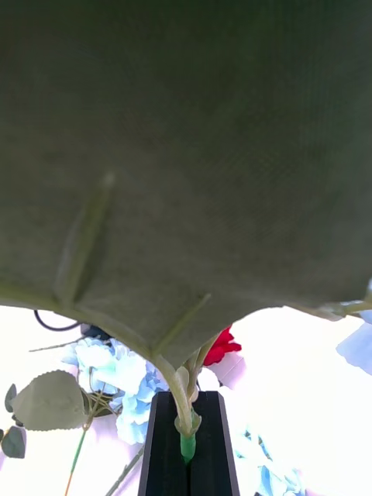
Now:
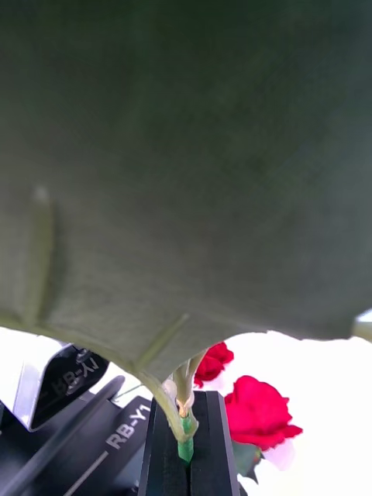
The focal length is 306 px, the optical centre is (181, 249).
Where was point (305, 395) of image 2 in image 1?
[248, 321]
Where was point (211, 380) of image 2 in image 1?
hidden
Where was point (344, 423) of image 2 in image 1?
[277, 340]
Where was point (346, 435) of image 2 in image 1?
[277, 349]
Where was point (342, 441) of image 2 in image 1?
[274, 353]
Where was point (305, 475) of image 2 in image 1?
[243, 382]
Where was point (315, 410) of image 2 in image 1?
[255, 332]
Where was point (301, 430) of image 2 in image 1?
[239, 346]
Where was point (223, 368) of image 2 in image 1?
hidden
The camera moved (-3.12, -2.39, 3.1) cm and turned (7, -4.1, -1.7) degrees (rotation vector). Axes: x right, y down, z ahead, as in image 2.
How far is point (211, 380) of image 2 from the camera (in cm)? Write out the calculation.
Match in image 1: hidden, so can't triangulate
Depth: about 42.2 cm
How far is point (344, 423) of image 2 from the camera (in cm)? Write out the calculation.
Match in image 1: (277, 340)
Lens distortion: small
With the camera's turn undone = (277, 340) rotated by (-7, 4.1, 1.7) degrees = (303, 389)
Parallax in x = 303 - 344 = -41 px
Pixels from centre = 303 - 181 = 122 px
Depth = (focal length * move right - pixels from centre * move ahead) / parallax = (306 * (-3.12) - 122 * 3.1) / (-41) = (-954.72 - 378.2) / (-41) = -1332.92 / (-41) = 32.5 cm
